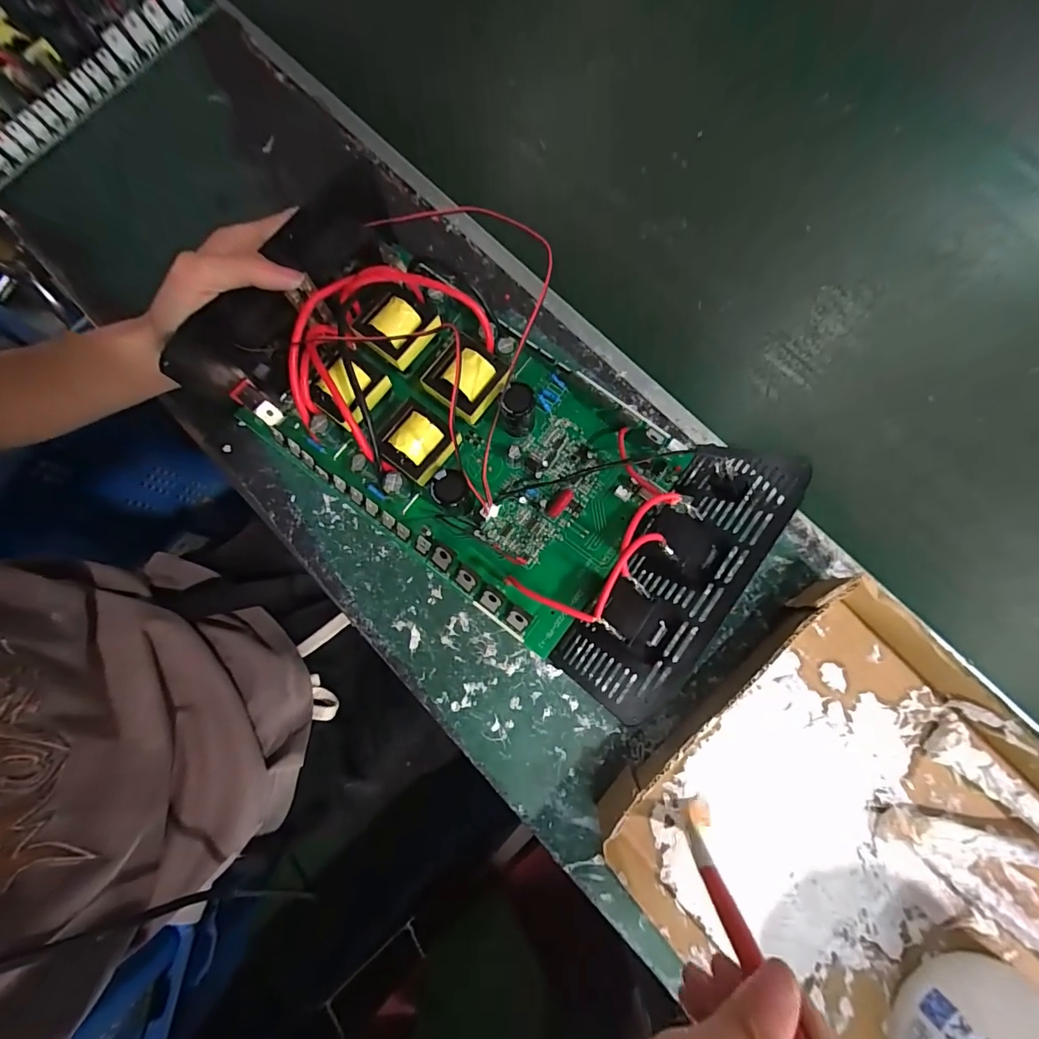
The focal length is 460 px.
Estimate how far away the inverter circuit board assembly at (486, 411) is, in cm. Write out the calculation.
Endpoints: (261, 247), (732, 608)
Actual size ≈ 39.8 cm
Apparent size = sqrt((732 - 261)^2 + (608 - 247)^2) = 593 px
Distance from the camera = focal length * actual size / apparent size = 460 * 39.8 / 593 = 30.9 cm
